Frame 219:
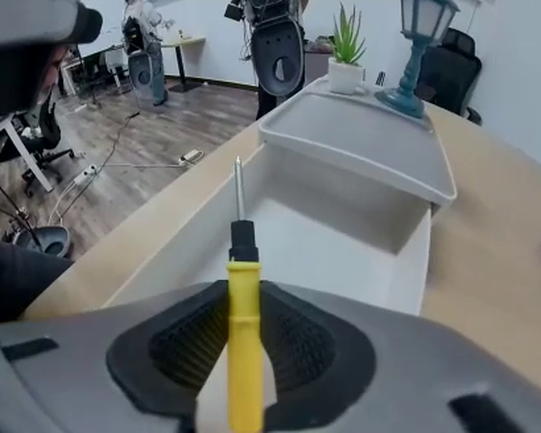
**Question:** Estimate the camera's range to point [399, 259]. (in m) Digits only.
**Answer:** 0.178

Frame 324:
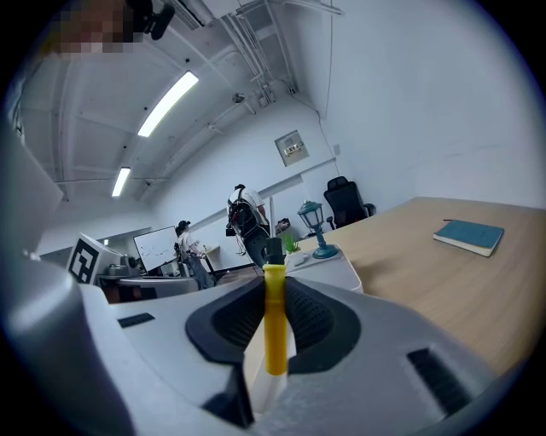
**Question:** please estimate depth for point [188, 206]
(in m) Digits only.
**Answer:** 3.040

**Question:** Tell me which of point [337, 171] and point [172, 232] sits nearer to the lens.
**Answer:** point [337, 171]

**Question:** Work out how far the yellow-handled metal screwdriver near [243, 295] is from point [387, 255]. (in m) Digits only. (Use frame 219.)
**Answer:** 0.154

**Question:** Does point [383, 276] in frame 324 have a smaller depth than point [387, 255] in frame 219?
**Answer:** No.

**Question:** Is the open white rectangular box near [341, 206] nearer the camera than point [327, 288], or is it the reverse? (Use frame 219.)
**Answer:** point [327, 288]

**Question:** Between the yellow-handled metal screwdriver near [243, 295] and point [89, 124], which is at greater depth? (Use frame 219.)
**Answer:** point [89, 124]

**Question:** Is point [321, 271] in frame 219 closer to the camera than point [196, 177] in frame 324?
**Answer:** Yes.

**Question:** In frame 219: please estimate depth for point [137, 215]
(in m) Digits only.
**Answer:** 0.212

